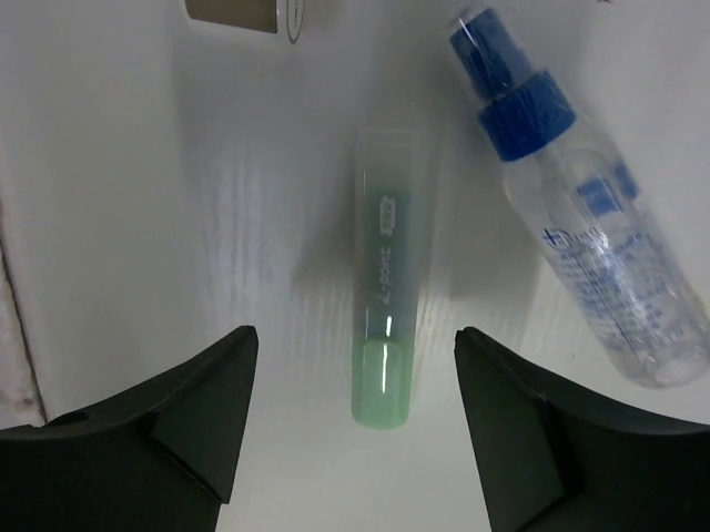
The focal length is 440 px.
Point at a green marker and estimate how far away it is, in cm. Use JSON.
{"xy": [391, 154], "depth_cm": 14.3}
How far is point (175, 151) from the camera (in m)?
0.150
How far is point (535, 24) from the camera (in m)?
0.126
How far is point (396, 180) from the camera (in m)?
0.144
